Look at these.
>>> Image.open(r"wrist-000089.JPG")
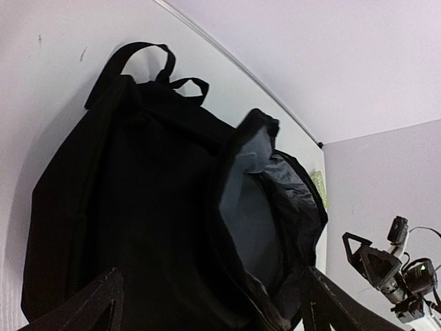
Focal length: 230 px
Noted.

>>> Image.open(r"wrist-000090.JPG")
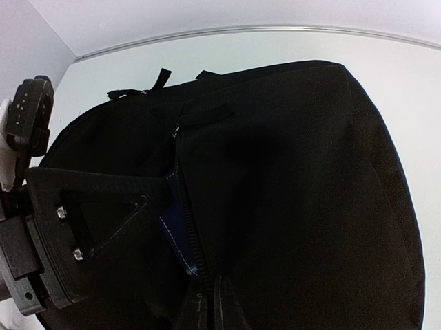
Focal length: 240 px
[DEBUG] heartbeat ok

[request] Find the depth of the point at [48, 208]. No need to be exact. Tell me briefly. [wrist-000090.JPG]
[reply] Estimated at 9 cm.
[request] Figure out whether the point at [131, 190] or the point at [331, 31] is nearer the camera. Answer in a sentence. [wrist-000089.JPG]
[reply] The point at [131, 190] is closer to the camera.
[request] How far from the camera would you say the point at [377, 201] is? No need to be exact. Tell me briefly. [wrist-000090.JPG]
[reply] Roughly 15 cm.
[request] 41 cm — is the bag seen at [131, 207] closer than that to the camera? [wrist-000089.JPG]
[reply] Yes
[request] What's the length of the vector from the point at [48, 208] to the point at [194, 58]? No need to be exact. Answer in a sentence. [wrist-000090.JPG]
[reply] It's about 41 cm.
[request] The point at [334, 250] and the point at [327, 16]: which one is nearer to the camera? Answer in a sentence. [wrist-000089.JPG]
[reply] The point at [327, 16] is closer.
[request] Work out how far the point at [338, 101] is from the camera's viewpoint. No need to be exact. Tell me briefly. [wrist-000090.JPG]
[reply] 19 cm, roughly.
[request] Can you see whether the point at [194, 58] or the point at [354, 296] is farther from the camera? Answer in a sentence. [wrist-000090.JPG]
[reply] The point at [194, 58], it's more distant.
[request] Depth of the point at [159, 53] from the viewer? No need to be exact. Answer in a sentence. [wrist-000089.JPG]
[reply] It's 35 cm away.
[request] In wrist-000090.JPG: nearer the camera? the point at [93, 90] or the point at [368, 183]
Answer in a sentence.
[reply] It's the point at [368, 183].
